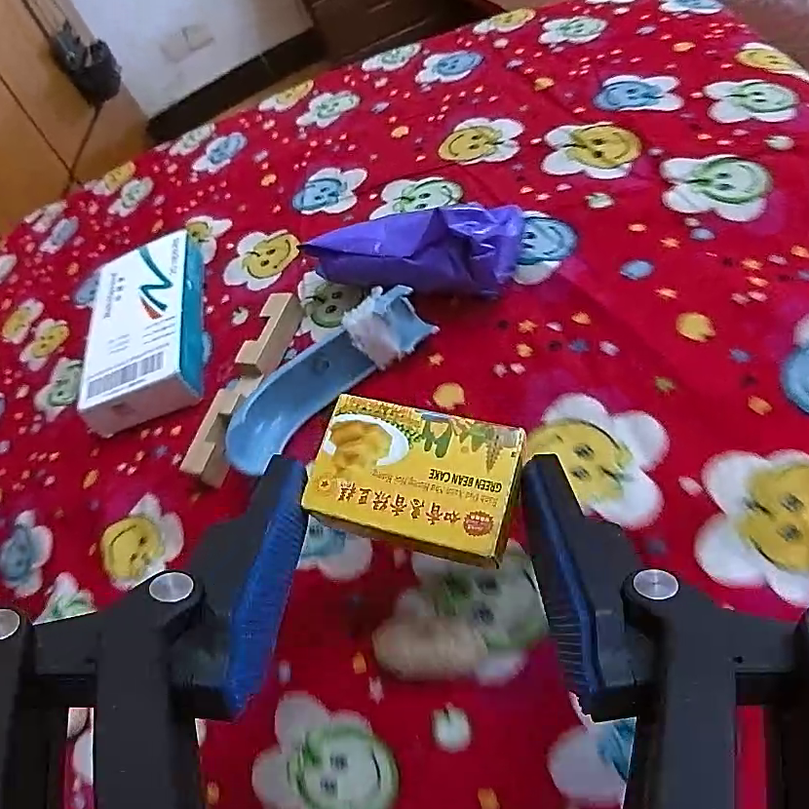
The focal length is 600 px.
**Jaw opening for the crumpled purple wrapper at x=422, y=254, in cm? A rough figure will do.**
It measures about 3 centimetres.

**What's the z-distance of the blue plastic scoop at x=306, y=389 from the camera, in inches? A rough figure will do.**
The blue plastic scoop at x=306, y=389 sits about 7 inches away.

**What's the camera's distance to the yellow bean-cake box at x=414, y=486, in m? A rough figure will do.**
Close to 0.11 metres.

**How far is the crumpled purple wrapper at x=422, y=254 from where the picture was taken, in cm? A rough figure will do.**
It's 19 centimetres away.

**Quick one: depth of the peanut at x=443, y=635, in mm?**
About 122 millimetres.

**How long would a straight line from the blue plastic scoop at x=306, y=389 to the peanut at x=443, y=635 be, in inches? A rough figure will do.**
Close to 4 inches.

